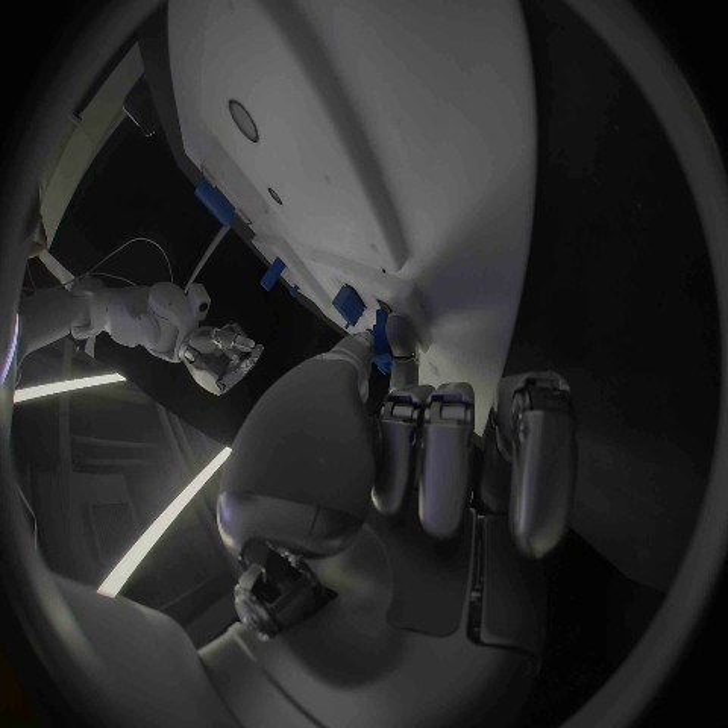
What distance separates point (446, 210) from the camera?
6.4 centimeters, roughly.

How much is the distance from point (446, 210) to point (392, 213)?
Straight line: 2.6 centimeters.

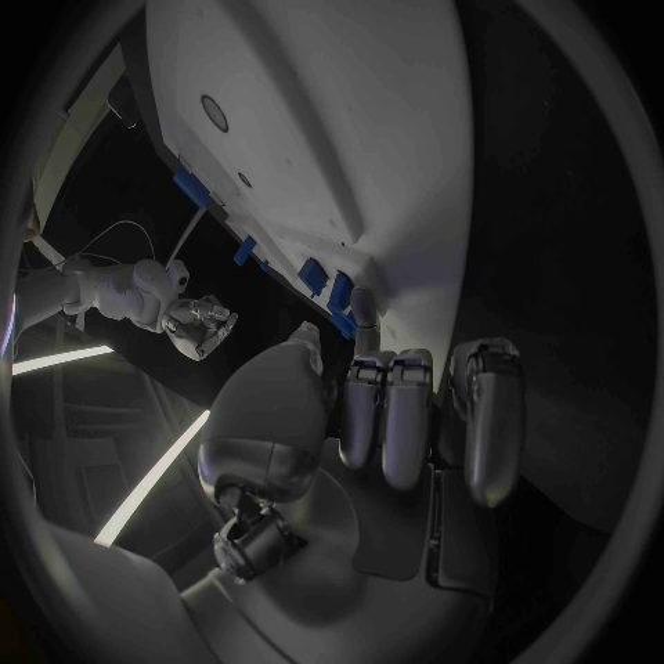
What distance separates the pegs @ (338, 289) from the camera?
14.3 centimeters, roughly.

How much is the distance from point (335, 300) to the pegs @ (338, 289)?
Straight line: 0.7 centimeters.

